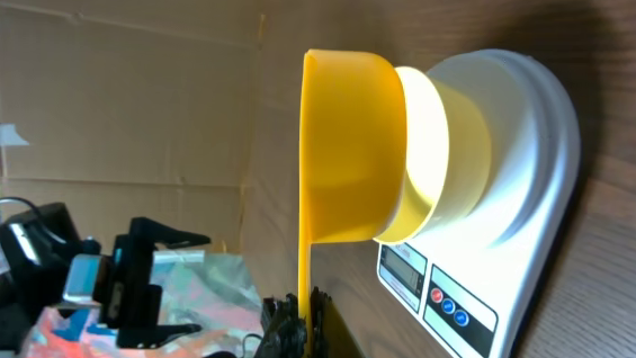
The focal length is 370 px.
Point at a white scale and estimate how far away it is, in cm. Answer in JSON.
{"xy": [460, 274], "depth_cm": 26.5}
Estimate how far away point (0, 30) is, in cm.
79.0
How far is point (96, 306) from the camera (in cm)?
37.8
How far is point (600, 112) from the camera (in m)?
0.203
